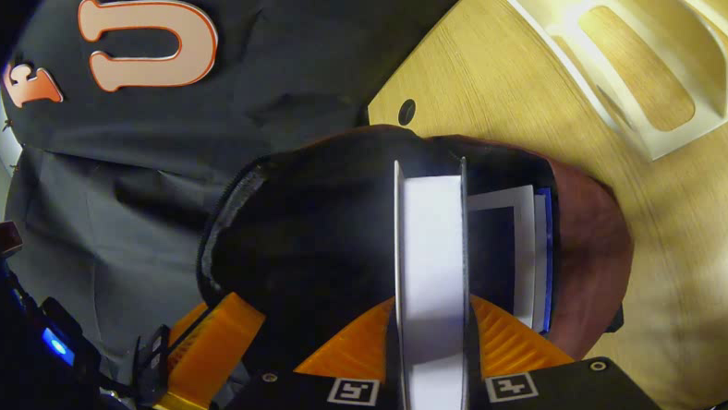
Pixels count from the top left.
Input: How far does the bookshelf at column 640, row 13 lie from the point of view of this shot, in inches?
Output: Roughly 5.1 in.
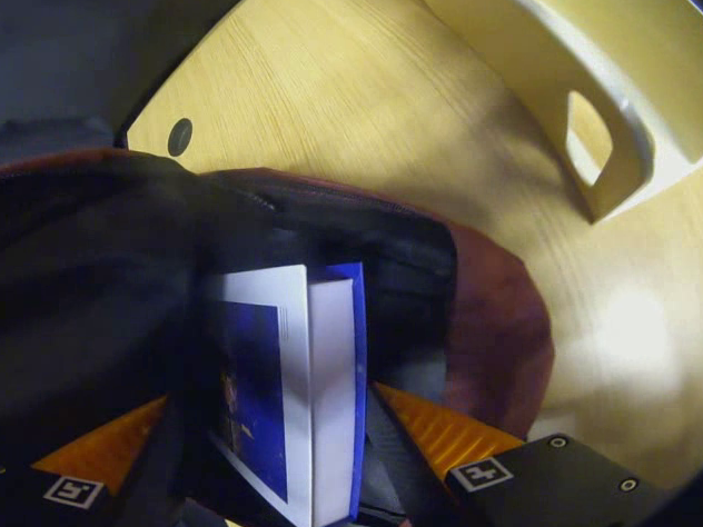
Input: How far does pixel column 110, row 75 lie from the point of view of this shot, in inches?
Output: Roughly 13.6 in.
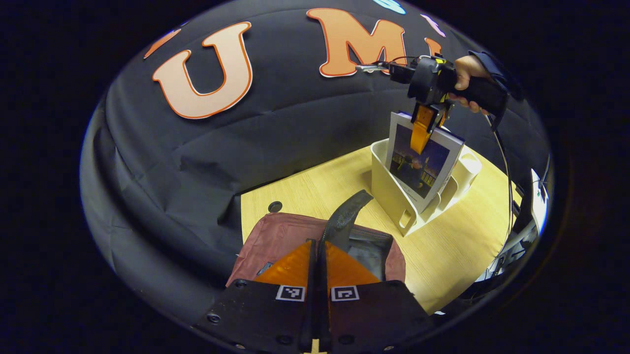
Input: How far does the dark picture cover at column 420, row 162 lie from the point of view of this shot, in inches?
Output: Roughly 10.8 in.
